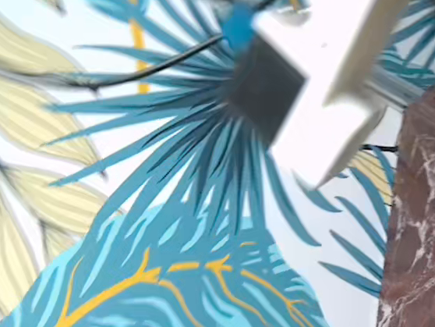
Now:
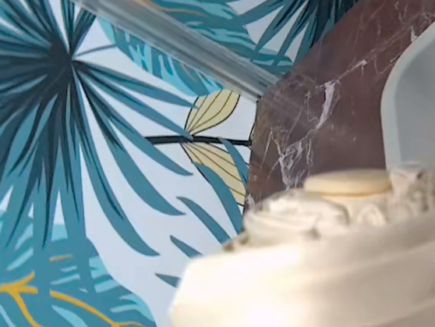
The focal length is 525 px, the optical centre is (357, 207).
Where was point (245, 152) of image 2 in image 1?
[392, 158]
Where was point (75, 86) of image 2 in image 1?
hidden
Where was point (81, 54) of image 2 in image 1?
hidden
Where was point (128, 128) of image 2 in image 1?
hidden
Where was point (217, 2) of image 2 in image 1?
hidden
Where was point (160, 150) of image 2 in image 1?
hidden
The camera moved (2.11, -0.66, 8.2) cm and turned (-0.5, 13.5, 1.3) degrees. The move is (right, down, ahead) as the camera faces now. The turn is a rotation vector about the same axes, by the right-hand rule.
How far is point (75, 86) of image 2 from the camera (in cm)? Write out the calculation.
Match in image 1: hidden, so can't triangulate
Estimated depth ~ 70.7 cm
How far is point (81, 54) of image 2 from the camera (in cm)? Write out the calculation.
Match in image 1: hidden, so can't triangulate
Estimated depth ~ 72.9 cm
